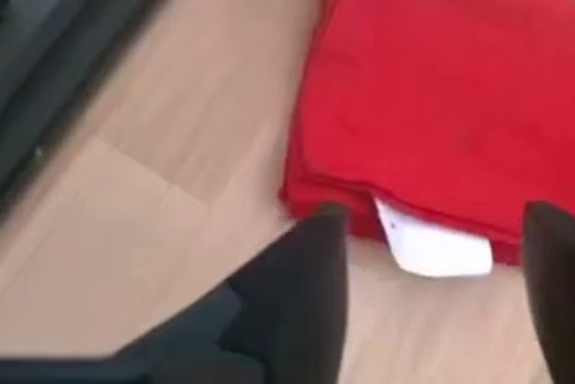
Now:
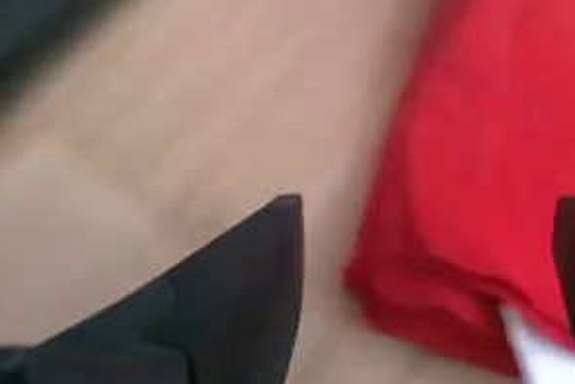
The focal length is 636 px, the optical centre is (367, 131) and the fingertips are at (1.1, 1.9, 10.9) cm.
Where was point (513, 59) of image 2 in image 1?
[377, 43]
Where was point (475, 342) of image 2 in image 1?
[356, 221]
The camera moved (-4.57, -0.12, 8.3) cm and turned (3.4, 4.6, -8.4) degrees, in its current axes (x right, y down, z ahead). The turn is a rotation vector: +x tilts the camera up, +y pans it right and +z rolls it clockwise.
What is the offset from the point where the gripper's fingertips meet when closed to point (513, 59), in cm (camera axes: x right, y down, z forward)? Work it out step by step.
Same point in image 1: (377, 43)
Lens distortion: small
Without the rotation = (377, 43) rotated by (-3.4, -4.6, 8.4) degrees = (336, 80)
Shift in x = 336 − 513 = -177 px
Pixels from centre = 336 − 367 = -31 px
Depth = (focal length × move right − pixels from centre × move ahead) / shift = (636 × (-4.57) − (-31) × 8.3) / (-177) = (-2906.52 − (-257.3)) / (-177) = -2649.22 / (-177) = 15.0 cm
Right of the camera = (x − centre x) × depth / focal length = (513 − 367) × 15.0 / 636 = 3.4 cm
Down from the camera = (y − centre y) × depth / focal length = (59 − 131) × 15.0 / 636 = -1.7 cm
Offset = (right, down, depth) − fingertips = (3.4, -1.7, 15.0) − (1.1, 1.9, 10.9) = (2.3, -3.6, 4.1) cm
Would the fingertips close on that exact spot? no
